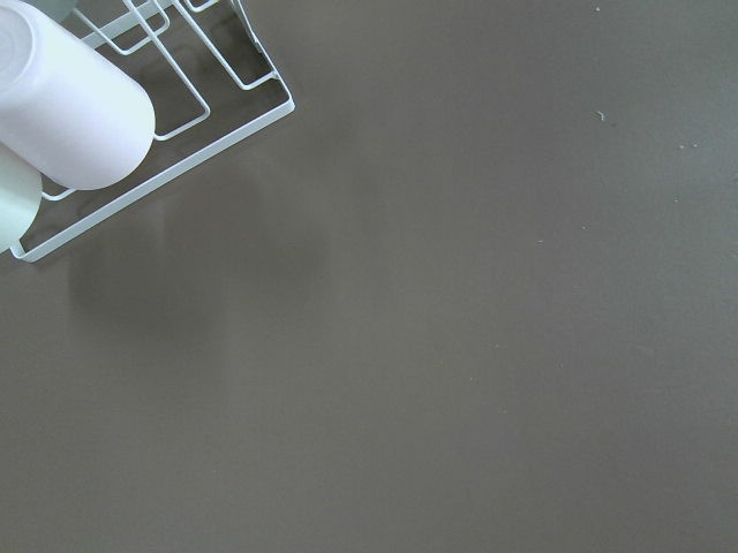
Along the viewing direction, how far away is the spot at pixel column 279, row 159 (meters)?
About 0.397 metres
Quick one: depth of the spot at pixel column 694, row 252 (meters)?
About 0.375 metres
Find out if the spot at pixel column 564, row 457 is farther than 0.6 metres from the camera
No
Could you check which is nearer to the camera, the spot at pixel column 634, row 29 or the spot at pixel column 138, row 118?
The spot at pixel column 138, row 118
Can you tell how far the spot at pixel column 518, row 99 is from the camera (meters)?
About 0.398 metres
Estimate the distance from the camera to the spot at pixel column 551, row 249. Give it in meters.
About 0.379 metres
